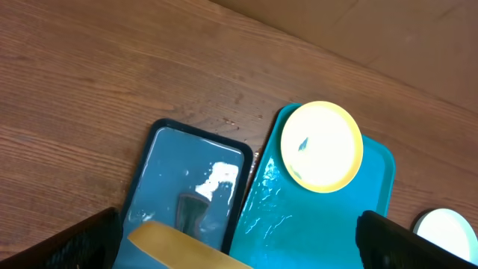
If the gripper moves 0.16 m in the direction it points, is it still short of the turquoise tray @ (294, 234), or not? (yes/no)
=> Yes
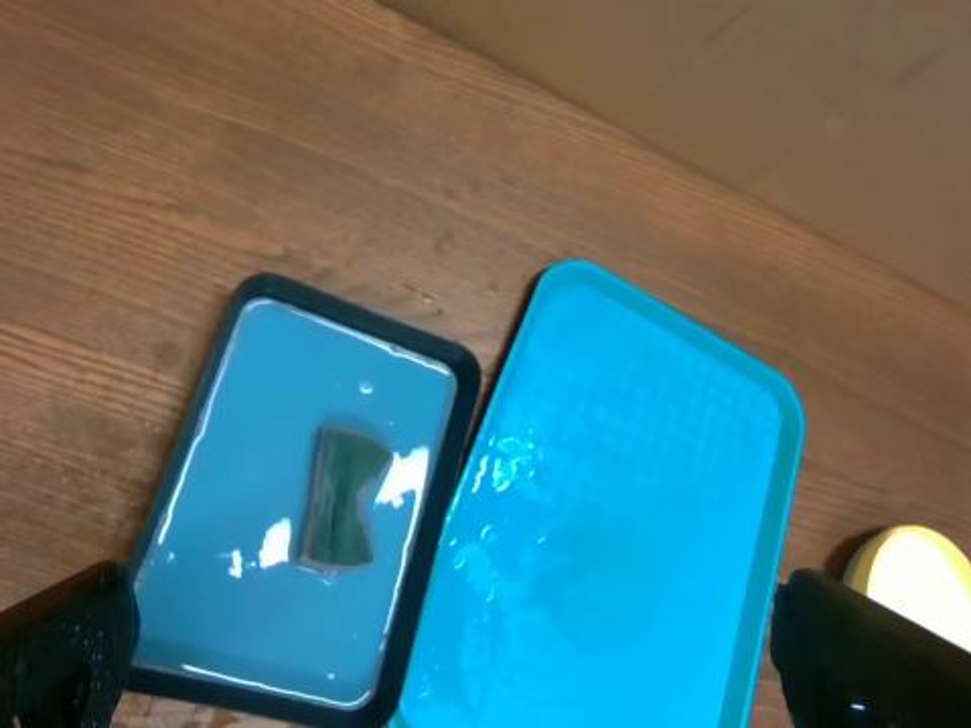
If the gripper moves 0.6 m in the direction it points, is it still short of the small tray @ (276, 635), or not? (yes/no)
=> No
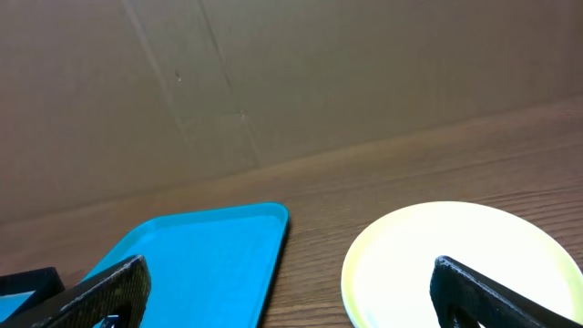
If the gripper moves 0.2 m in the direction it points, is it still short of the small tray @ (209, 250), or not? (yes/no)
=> Yes
